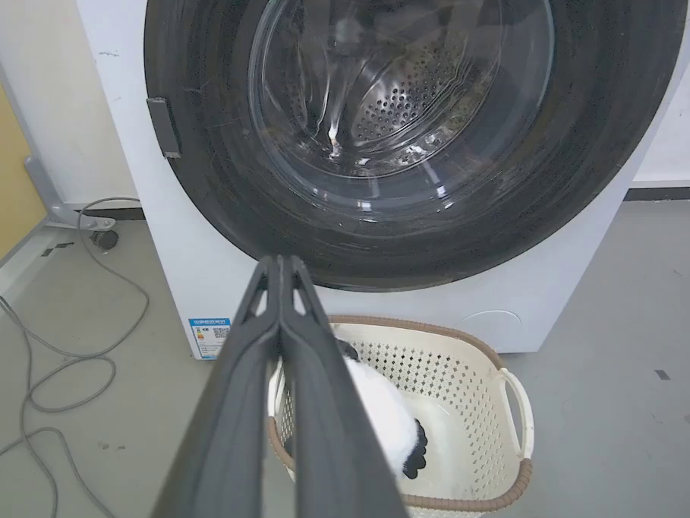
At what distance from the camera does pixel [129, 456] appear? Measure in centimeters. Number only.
54.9
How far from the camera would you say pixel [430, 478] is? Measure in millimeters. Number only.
552
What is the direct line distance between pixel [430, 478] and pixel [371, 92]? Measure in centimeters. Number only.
52.4
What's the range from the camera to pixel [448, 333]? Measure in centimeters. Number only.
57.5
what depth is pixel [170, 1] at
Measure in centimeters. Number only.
28.7
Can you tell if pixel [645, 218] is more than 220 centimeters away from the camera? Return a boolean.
False
